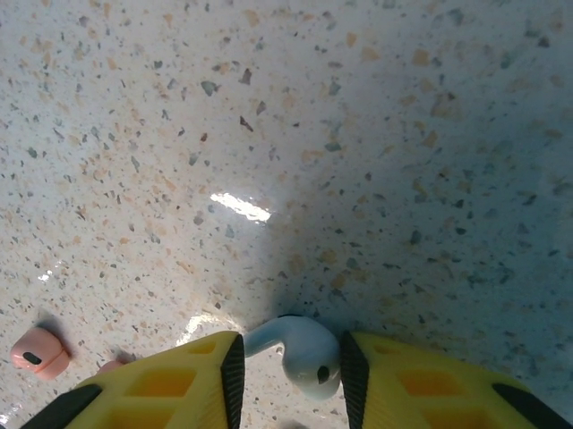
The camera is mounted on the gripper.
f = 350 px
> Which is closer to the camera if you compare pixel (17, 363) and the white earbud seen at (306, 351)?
the white earbud seen at (306, 351)
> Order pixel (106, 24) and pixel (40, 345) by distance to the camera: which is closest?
pixel (106, 24)
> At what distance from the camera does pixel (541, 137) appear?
60 mm
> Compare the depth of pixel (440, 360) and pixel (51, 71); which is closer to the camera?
pixel (440, 360)
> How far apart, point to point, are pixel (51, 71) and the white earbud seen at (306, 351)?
101 mm
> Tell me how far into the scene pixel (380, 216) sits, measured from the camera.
76 mm
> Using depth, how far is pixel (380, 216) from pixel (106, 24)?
80 mm
